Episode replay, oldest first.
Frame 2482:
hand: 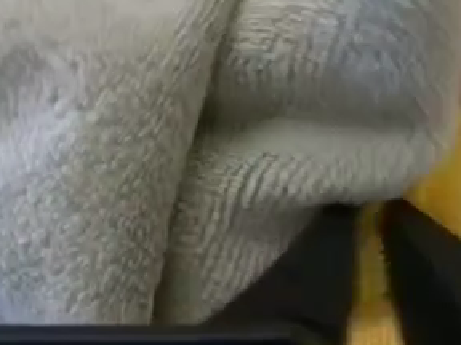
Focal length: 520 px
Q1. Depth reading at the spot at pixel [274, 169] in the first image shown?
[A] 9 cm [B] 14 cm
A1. A

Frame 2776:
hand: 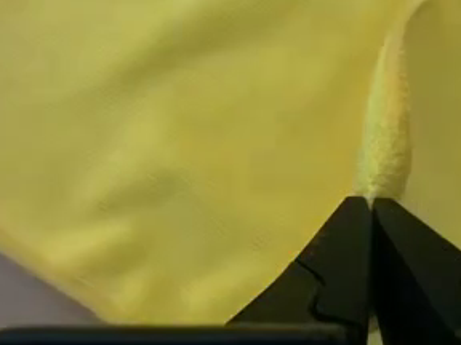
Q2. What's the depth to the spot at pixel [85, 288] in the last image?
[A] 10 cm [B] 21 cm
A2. B

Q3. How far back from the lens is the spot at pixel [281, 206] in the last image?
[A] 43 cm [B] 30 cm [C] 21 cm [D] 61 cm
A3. C

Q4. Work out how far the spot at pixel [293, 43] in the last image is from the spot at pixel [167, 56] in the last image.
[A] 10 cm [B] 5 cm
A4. B

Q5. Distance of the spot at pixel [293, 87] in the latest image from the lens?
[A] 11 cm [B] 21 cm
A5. B

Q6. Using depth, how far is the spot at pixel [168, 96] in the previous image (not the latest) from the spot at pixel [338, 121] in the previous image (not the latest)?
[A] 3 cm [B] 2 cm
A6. A

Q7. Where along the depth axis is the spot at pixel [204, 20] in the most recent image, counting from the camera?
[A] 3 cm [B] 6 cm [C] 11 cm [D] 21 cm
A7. D

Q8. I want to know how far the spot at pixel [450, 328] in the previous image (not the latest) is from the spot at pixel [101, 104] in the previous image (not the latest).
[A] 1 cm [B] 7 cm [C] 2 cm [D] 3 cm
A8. B

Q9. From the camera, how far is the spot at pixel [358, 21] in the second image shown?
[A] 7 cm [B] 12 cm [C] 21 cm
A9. C

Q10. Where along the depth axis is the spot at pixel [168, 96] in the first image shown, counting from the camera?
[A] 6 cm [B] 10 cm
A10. B

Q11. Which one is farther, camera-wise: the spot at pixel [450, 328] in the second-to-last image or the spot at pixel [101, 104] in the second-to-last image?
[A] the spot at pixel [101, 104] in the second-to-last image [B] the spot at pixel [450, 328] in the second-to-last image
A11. A

